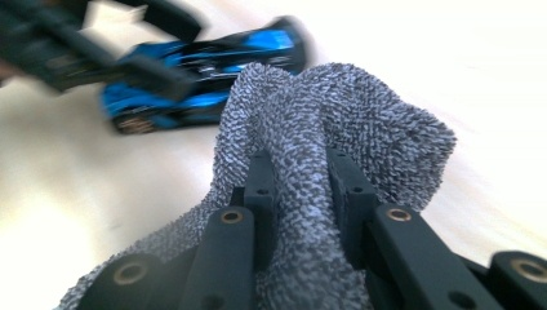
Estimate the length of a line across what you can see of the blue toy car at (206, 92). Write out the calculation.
Real size ≈ 5.8 cm
Endpoints: (197, 41), (212, 122)
Size in the image = √((212 − 197)² + (122 − 41)²) = 82 px
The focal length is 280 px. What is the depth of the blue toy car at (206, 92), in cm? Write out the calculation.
Distance = focal length × real size ÷ size in the image = 280 × 5.8 ÷ 82 = 19.8 cm
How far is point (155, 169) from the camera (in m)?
0.186
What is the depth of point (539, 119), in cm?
17.9
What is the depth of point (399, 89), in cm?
19.9
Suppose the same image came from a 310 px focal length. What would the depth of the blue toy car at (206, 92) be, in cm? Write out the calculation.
Distance = focal length × real size ÷ size in the image = 310 × 5.8 ÷ 82 = 21.9 cm
